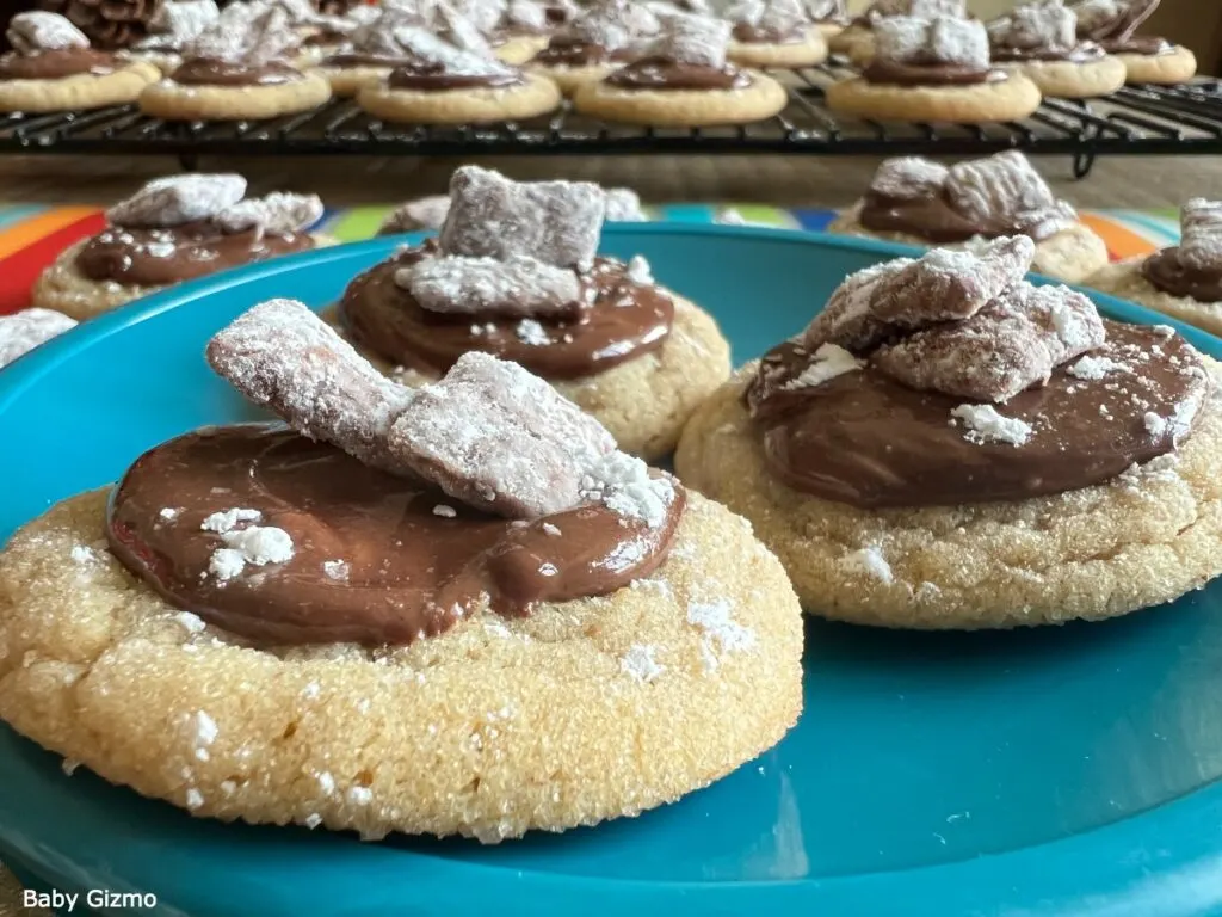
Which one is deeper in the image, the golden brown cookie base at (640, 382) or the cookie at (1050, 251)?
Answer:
The cookie.
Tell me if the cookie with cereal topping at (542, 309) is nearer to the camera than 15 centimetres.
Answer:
No.
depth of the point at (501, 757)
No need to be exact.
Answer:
Approximately 17 centimetres.
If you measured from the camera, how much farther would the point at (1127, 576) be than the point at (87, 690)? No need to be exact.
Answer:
Approximately 3 centimetres.
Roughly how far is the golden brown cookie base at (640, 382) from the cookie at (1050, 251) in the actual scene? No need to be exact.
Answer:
Approximately 11 centimetres.
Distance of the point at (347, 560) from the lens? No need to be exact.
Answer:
Approximately 17 centimetres.
